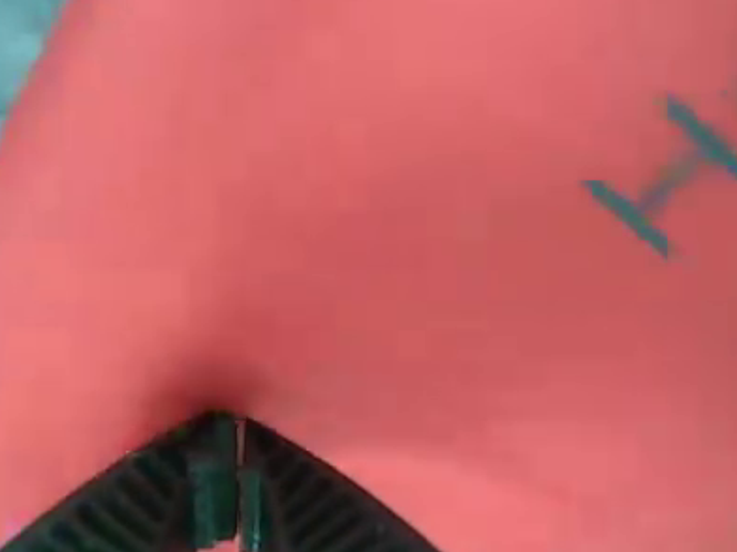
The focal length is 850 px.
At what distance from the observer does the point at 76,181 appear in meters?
0.125

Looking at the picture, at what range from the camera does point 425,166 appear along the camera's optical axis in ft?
0.420

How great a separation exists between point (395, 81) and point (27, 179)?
0.188 feet

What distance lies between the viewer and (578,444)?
15.4 centimetres

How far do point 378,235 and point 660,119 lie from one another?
0.144 feet

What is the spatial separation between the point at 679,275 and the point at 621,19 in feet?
0.139

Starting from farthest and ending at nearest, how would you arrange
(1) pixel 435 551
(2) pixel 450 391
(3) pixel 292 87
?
1. (2) pixel 450 391
2. (3) pixel 292 87
3. (1) pixel 435 551

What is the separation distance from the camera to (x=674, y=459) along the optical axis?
15.6 cm

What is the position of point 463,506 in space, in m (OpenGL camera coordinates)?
(0.018, -0.043, -0.159)

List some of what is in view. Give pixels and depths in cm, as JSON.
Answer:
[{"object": "red shirt", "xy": [427, 188], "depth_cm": 13.0}]

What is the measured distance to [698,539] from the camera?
16.6cm

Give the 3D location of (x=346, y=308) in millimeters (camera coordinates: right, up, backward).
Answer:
(-4, -5, -138)

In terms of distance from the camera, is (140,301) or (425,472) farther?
(425,472)

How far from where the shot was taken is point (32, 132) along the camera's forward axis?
124mm

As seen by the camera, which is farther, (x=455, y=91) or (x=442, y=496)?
(x=442, y=496)

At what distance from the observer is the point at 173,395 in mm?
143

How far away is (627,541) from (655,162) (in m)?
0.076

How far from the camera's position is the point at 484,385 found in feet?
0.482
